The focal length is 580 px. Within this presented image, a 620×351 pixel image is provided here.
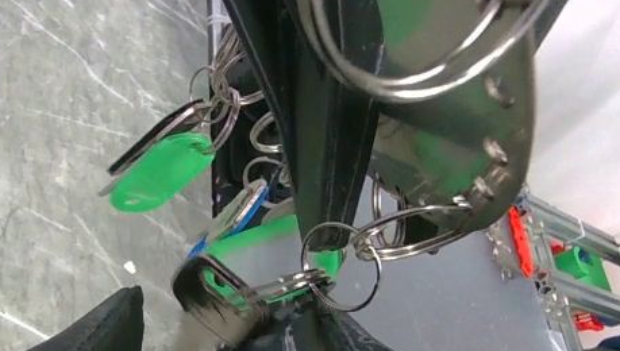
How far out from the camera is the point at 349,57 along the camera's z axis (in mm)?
99

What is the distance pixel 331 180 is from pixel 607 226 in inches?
87.78

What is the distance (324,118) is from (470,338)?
1.962 feet

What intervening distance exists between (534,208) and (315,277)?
81.4 cm

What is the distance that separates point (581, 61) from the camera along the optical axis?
1431 millimetres

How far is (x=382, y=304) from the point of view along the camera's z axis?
0.576 meters

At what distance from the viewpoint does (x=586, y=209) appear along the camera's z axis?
6.618 ft

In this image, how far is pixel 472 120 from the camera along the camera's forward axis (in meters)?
0.109

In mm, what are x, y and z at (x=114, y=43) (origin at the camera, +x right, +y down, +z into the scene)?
(-175, -117, 516)

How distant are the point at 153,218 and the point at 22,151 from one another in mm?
108

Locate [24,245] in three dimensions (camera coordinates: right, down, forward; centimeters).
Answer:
(-19.1, 4.6, 37.0)

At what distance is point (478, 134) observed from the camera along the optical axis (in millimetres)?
109

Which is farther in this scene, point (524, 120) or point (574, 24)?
point (574, 24)

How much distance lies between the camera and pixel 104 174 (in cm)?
44.0

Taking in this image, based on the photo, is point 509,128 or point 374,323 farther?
point 374,323

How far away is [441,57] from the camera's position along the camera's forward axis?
96 mm

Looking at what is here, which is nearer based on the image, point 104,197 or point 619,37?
point 104,197

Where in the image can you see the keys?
(161, 172)
